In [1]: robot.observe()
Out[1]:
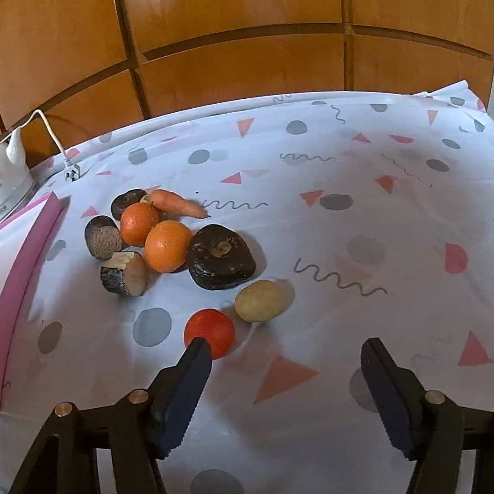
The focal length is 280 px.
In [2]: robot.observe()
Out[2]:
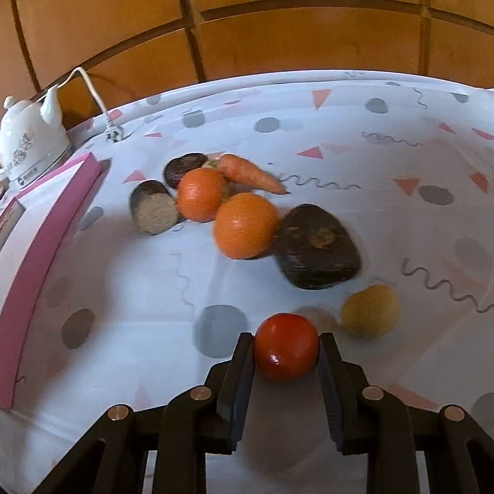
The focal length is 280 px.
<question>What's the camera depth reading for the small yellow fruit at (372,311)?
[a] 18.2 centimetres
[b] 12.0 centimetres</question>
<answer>b</answer>
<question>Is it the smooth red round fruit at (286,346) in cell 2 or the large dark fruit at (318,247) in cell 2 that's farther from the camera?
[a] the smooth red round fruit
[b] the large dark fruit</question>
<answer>b</answer>
